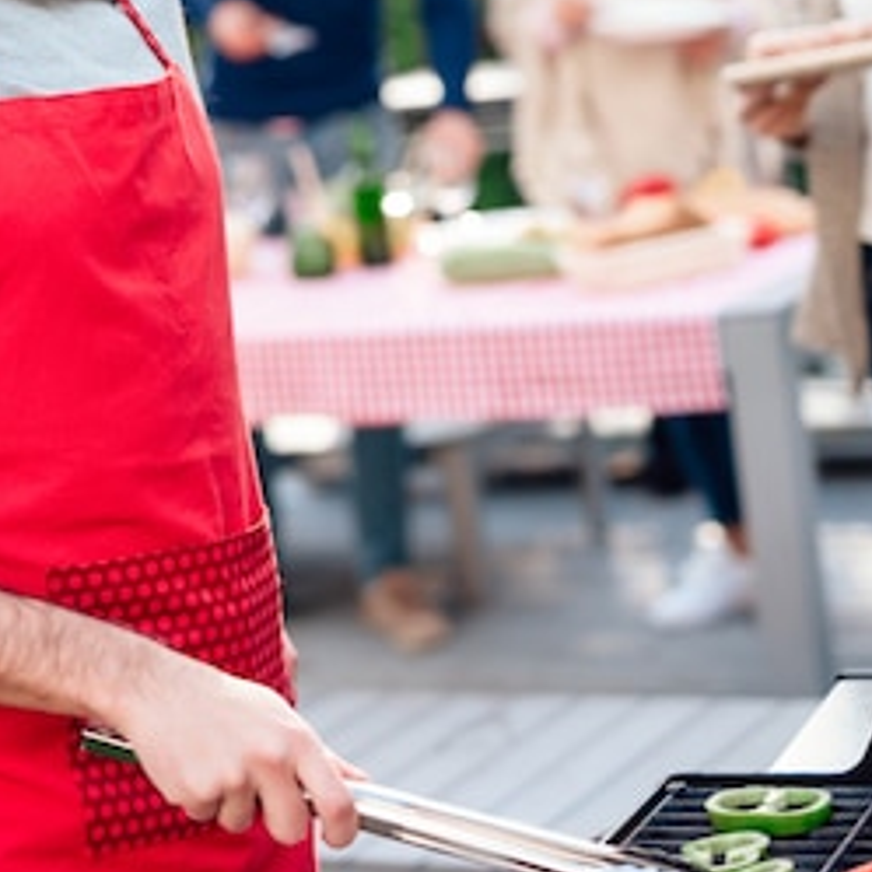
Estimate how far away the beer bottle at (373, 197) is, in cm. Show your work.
Opposite edges: (359, 127), (375, 266)
Physical size ≈ 27.4 cm
Size in pixels = √((375 - 359)² + (266 - 127)²) = 140 px
Focal length ≈ 2750 px
Depth = focal length · physical size / size in pixels = 2750 · 27.4 / 140 = 538.2 cm
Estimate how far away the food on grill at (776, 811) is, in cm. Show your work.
Opposite edges: (704, 809), (832, 812)
Physical size ≈ 9.0 cm
Size in pixels = √((832 - 704)² + (812 - 809)²) = 128 px
Depth = focal length · physical size / size in pixels = 2750 · 9.0 / 128 = 193.4 cm
